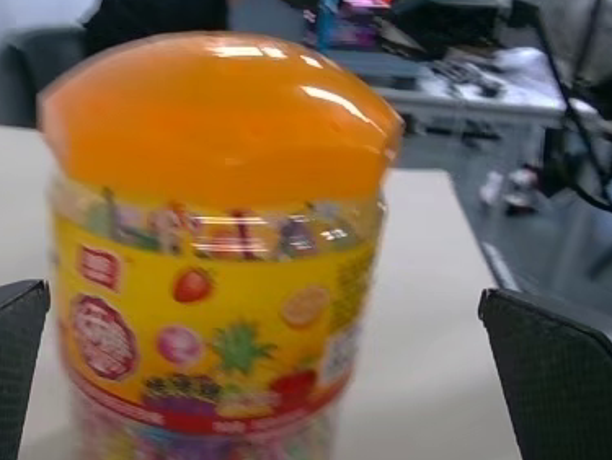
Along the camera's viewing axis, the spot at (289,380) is ten inches out.
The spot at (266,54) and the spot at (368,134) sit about two inches from each other.
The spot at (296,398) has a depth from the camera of ten inches.
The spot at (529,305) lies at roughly four inches from the camera.
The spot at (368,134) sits nine inches from the camera.
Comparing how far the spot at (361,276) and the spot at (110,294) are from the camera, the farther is the spot at (361,276).
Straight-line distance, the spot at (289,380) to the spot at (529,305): seven inches.
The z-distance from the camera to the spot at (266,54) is nine inches.
